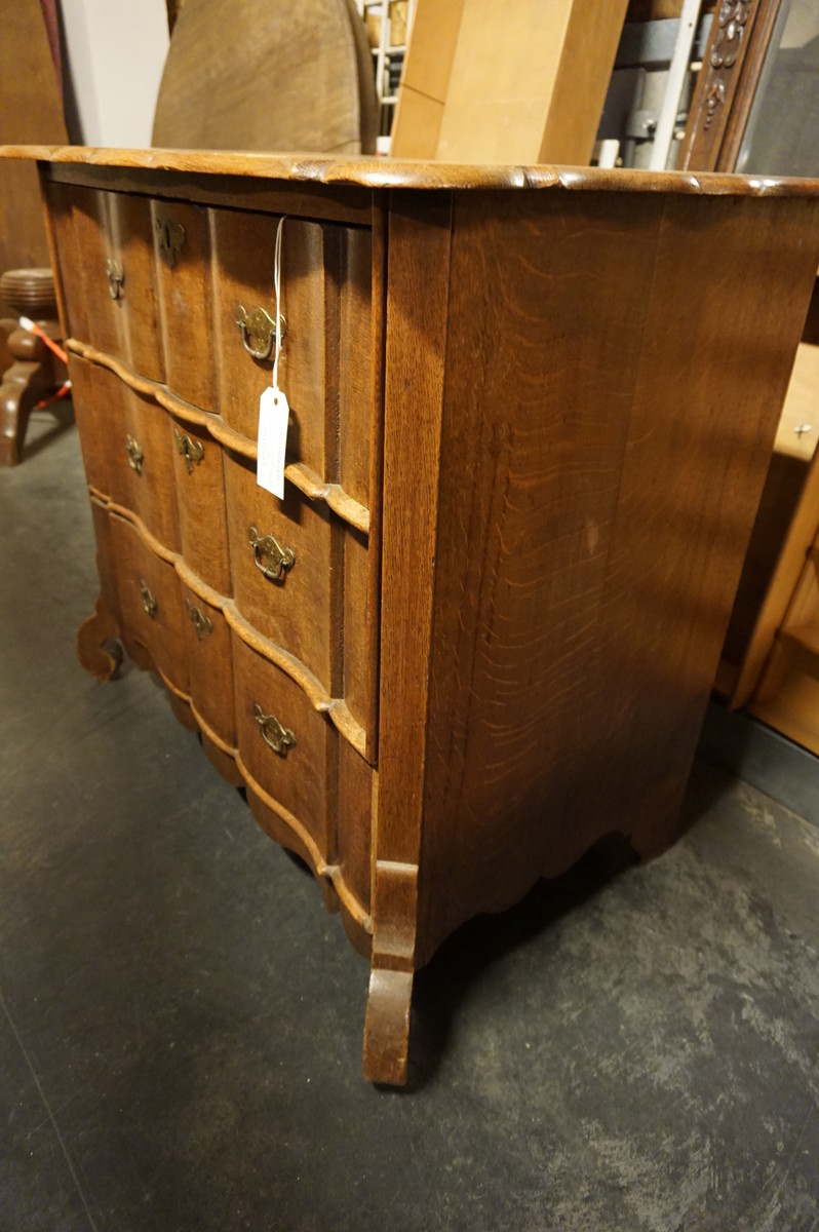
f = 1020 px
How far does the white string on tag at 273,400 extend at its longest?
The true length of the white string on tag at 273,400, not its pixel size, is 228 millimeters.
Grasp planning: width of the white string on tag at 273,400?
The span of the white string on tag at 273,400 from edge to edge is 22 millimeters.
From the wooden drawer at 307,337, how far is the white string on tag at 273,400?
Measured in 3D, the distance from the wooden drawer at 307,337 to the white string on tag at 273,400 is 65 millimeters.
